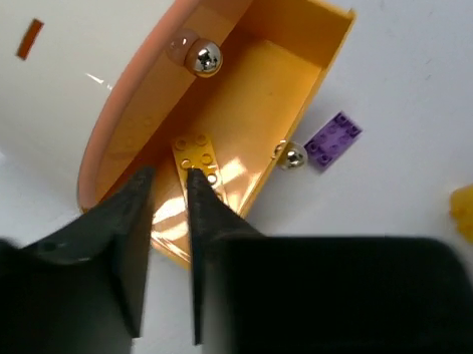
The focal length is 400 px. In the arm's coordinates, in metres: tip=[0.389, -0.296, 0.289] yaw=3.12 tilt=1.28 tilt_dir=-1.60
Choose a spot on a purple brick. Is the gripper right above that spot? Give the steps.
Purple brick: pixel (339, 132)
Spot straight below the gripper: (174, 251)
Gap right in the picture ≈ 0.174 m
Gap up in the picture ≈ 0.119 m
Picture right, in the arm's axes = (cos(yaw), sin(yaw)) = (cos(3.12), sin(3.12)) = (-1.000, 0.022)
Picture up, in the arm's axes = (-sin(yaw), cos(yaw)) = (-0.022, -1.000)
Move = gap right × picture right + gap up × picture up = 0.174 × (-1.000, 0.022) + 0.119 × (-0.022, -1.000) = (-0.177, -0.115) m
Goal = tip + move = (0.389, -0.296) + (-0.177, -0.115) = (0.212, -0.411) m
Distance to move = √((-0.177)² + (-0.115)²) = 0.211 m
Lined up (within 0.02 m)? 0.211 ≥ 0.02, so no
